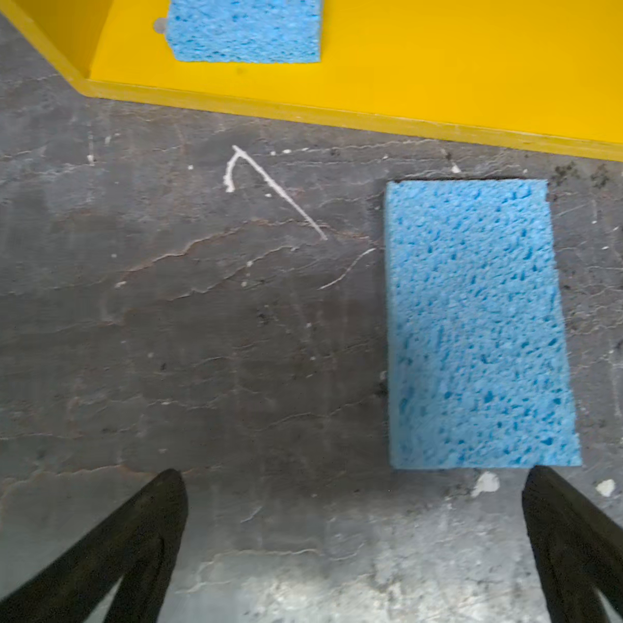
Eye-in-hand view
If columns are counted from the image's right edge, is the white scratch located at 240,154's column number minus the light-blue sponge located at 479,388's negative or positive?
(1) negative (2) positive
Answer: (2) positive
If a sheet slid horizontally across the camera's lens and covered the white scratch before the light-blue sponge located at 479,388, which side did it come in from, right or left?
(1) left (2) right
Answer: (1) left
